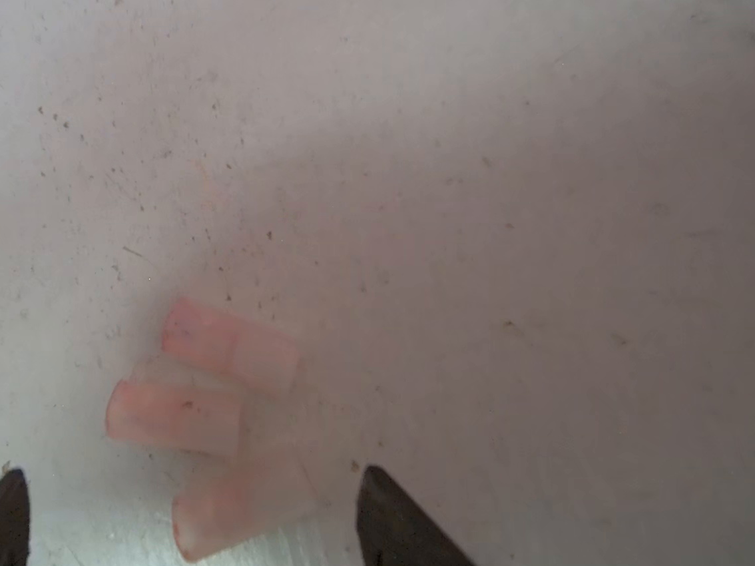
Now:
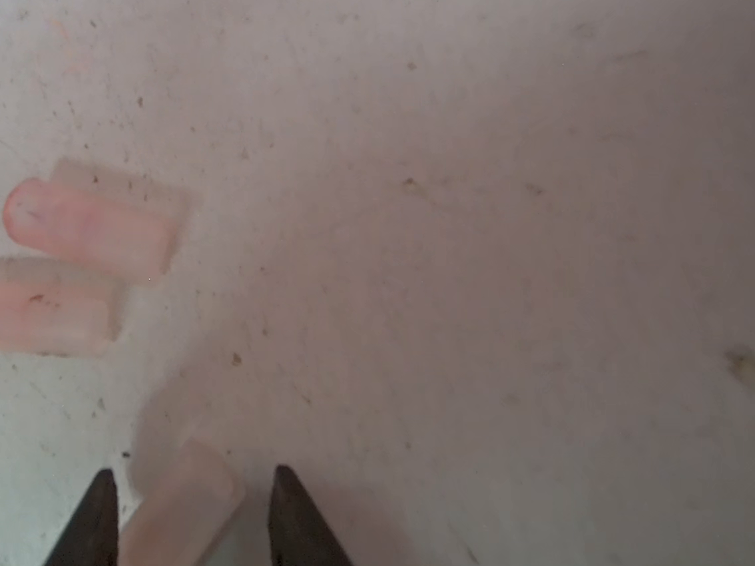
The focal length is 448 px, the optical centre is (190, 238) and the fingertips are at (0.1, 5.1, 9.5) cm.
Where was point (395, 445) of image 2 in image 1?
[501, 555]
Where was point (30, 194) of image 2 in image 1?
[184, 315]
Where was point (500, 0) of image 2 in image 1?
[585, 178]
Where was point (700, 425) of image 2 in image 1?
out of view
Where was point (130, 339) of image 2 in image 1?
[258, 441]
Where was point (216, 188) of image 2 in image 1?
[337, 314]
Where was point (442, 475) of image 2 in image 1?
out of view
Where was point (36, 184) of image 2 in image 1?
[187, 305]
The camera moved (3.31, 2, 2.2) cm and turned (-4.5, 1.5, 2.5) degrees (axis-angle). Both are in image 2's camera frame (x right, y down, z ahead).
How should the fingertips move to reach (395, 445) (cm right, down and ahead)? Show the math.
In image 1: (501, 555)
Lens distortion: small
With the camera's turn undone = (501, 555) rotated by (4.5, -1.5, -2.5) degrees = (481, 488)
Parallax in x = 481 - 395 = 86 px
Pixels from centre = 481 - 190 = 291 px
Depth = (focal length · move right - pixels from centre · move ahead) / parallax = (448 · 3.31 - 291 · 2.2) / 86 = (1482.88 - 640.2) / 86 = 842.68 / 86 = 9.8 cm
Right of the camera ≈ 4.5 cm
Down from the camera ≈ 4.2 cm
Offset = (right, down, depth) - fingertips = (4.5, 4.2, 9.8) - (0.1, 5.1, 9.5) = (4.4, -0.9, 0.3) cm
Is that point where the fingertips would close? maybe
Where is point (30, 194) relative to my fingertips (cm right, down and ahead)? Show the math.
In image 1: (184, 315)
Lens distortion: small
With the camera's turn undone = (184, 315) rotated by (4.5, -1.5, -2.5) degrees = (175, 280)
Parallax in x = 175 - 30 = 145 px
Pixels from centre = 175 - 190 = -15 px
Depth = (focal length · move right - pixels from centre · move ahead) / parallax = (448 · 3.31 - (-15) · 2.2) / 145 = (1482.88 - (-33)) / 145 = 1515.88 / 145 = 10.5 cm
Right of the camera = (x - centre x) · depth / focal length = (30 - 190) · 10.5 / 448 = -3.8 cm
Down from the camera = (y - centre y) · depth / focal length = (194 - 238) · 10.5 / 448 = -1.0 cm
Offset = (right, down, depth) - fingertips = (-3.8, -1.0, 10.5) - (0.1, 5.1, 9.5) = (-3.9, -6.1, 1.0) cm
Is that point where the fingertips would close? no
